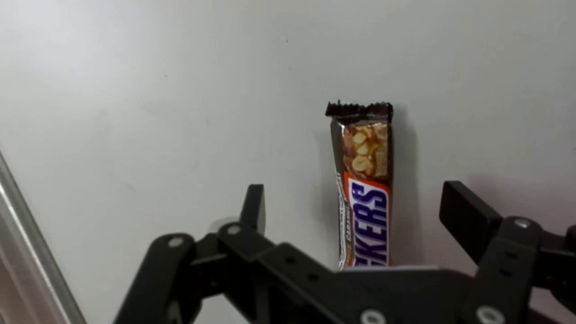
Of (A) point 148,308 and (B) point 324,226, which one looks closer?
(A) point 148,308

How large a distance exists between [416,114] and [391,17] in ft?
0.170

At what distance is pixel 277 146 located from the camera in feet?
0.611

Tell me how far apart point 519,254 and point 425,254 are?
0.107 metres

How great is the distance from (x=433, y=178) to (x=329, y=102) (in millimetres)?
74

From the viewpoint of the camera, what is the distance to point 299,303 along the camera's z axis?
0.261 feet

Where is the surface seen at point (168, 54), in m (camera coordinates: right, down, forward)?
(-0.068, -0.057, 0.181)

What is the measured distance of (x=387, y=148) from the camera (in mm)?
160

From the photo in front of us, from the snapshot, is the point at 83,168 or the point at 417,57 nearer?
the point at 417,57

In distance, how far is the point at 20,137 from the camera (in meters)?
0.196

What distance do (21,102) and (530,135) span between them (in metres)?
0.286

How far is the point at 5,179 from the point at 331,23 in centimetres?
21.5

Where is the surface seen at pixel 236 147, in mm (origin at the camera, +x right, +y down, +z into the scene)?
(-31, -6, 188)

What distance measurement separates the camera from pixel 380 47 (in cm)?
17.2

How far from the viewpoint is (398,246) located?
0.192 metres

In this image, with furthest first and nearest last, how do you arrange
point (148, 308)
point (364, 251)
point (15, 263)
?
point (15, 263) > point (364, 251) > point (148, 308)

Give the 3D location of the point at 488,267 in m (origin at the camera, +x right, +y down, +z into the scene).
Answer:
(0.051, 0.028, 0.085)

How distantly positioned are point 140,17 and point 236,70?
59 mm

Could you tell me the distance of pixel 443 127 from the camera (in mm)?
177

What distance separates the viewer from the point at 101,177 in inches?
7.76

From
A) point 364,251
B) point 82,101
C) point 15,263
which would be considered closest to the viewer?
point 364,251

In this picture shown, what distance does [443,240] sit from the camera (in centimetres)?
19.0
